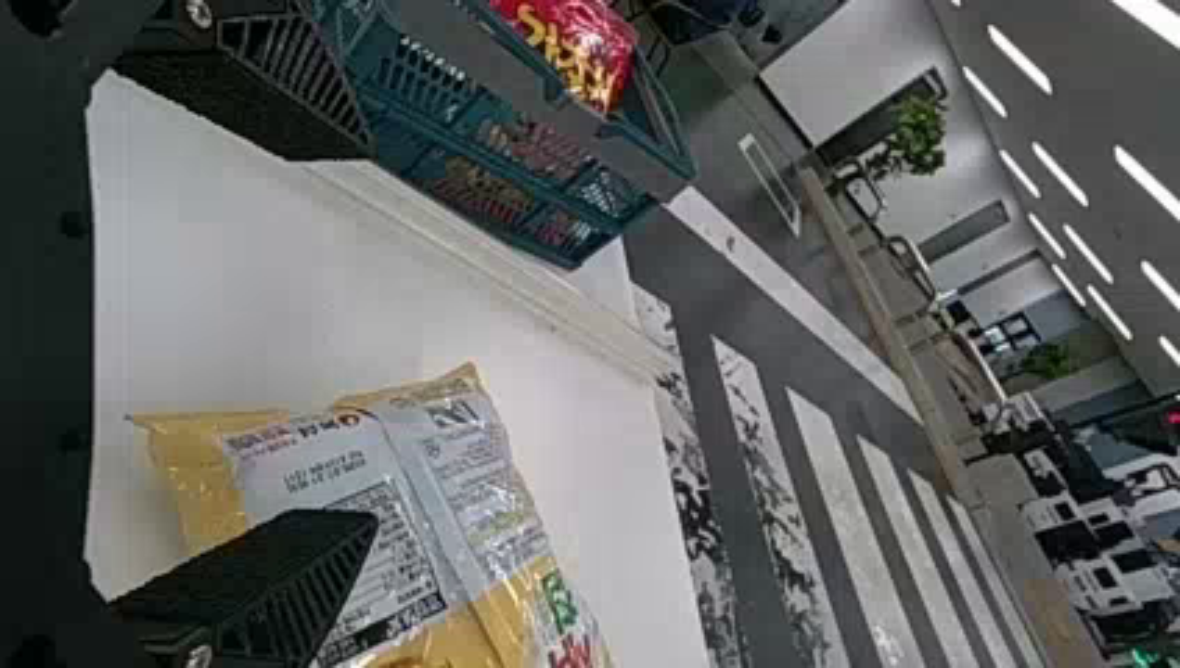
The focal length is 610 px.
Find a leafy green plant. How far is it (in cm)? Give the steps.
Position in the image: (911, 154)
Edge pixels: (905, 98), (905, 171)
Size in pixels = 171 - 98 = 73 px
True size: about 98.6 cm
Depth = focal length * true size / size in pixels = 610 * 98.6 / 73 = 823.9 cm
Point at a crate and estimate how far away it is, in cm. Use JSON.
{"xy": [488, 154], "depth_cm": 46.2}
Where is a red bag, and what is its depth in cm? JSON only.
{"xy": [583, 37], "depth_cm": 55.3}
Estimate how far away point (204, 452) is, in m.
0.240
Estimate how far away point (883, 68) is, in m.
8.463
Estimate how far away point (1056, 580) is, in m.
6.224
